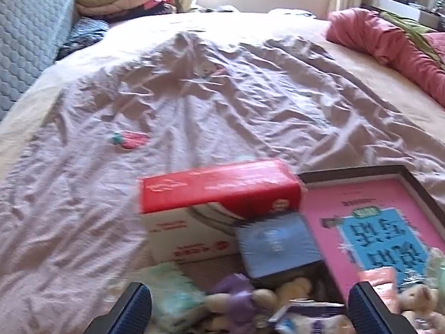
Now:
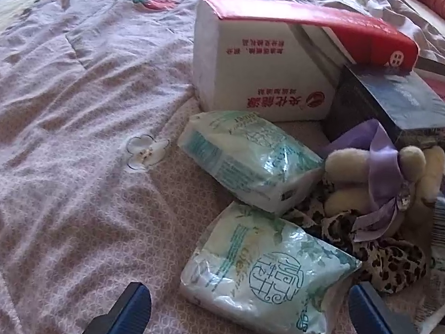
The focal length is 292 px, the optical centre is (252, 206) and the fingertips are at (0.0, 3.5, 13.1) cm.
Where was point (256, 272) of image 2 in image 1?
out of view
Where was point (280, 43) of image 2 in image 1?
[183, 221]
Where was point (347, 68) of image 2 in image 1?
[234, 226]
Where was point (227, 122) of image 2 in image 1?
[152, 278]
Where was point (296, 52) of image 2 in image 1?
[195, 224]
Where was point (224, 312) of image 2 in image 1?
out of view
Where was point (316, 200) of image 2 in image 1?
[205, 322]
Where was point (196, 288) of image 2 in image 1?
out of view
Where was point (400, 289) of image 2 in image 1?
out of view
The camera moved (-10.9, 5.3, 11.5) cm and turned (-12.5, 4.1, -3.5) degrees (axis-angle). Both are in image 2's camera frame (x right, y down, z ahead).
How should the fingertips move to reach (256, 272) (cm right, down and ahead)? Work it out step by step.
In image 1: out of view, so can't triangulate
Depth ≈ 13.3 cm
Right of the camera = (x - centre x) · depth / focal length = (256 - 252) · 13.3 / 292 = 0.2 cm
Down from the camera = (y - centre y) · depth / focal length = (272 - 206) · 13.3 / 292 = 3.0 cm
From the fingertips = (right, down, depth) - fingertips = (0.2, 3.0, 13.3) - (0.0, 3.5, 13.1) = (0.2, -0.5, 0.2) cm
Between the fingers? yes
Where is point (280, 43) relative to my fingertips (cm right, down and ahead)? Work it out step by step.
In image 1: (183, 221)
Lens distortion: large, but it has little effect on this depth
With the camera's turn undone = (183, 221) rotated by (12.5, -4.1, 3.5) degrees = (160, 151)
Shift in x = 160 - 280 = -120 px
Pixels from centre = 160 - 252 = -92 px
Depth = (focal length · move right - pixels from centre · move ahead) / shift = (292 · (-10.9) - (-92) · 11.5) / (-120) = (-3182.8 - (-1058)) / (-120) = -2124.8 / (-120) = 17.7 cm
Right of the camera ≈ 2.0 cm
Down from the camera ≈ -11.2 cm
From the fingertips = (right, down, depth) - fingertips = (2.0, -11.2, 17.7) - (0.0, 3.5, 13.1) = (2.0, -14.7, 4.6) cm
Between the fingers? no
